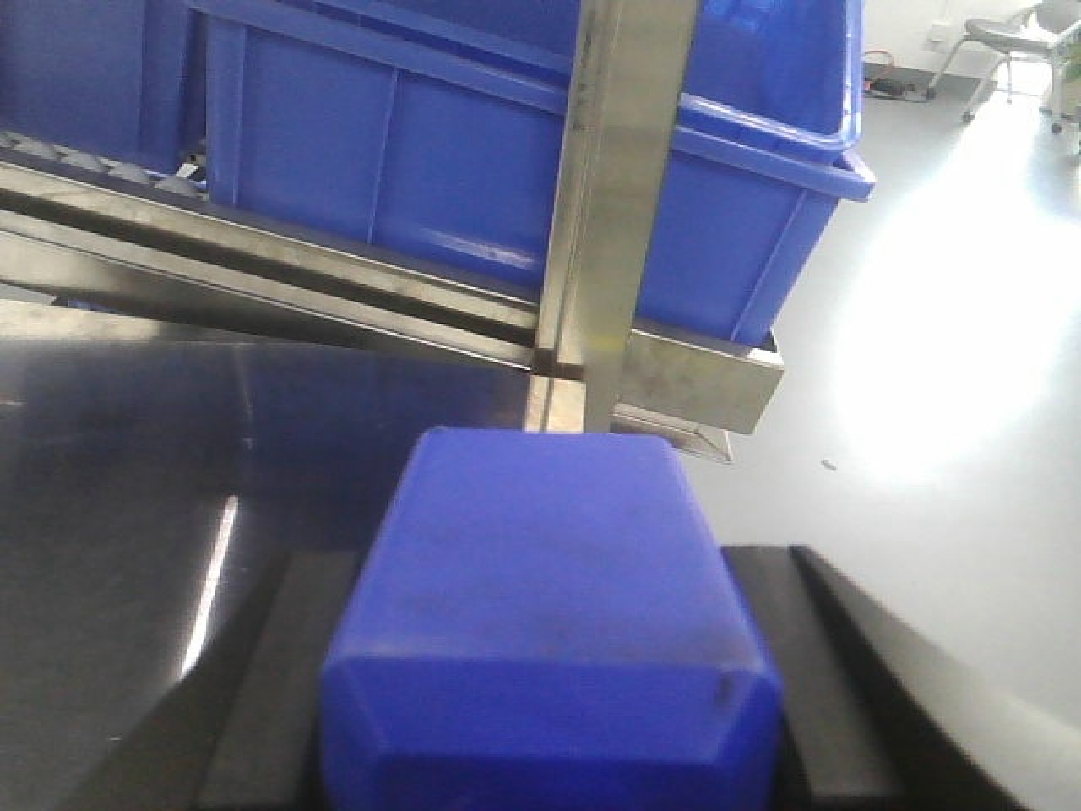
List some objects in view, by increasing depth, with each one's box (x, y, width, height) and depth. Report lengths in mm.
1. blue plastic bin: [321, 429, 459, 382], 87 mm
2. blue plastic bin: [193, 0, 680, 345], 577 mm
3. blue plastic bin: [0, 0, 204, 172], 613 mm
4. blue plastic bin: [289, 0, 574, 162], 763 mm

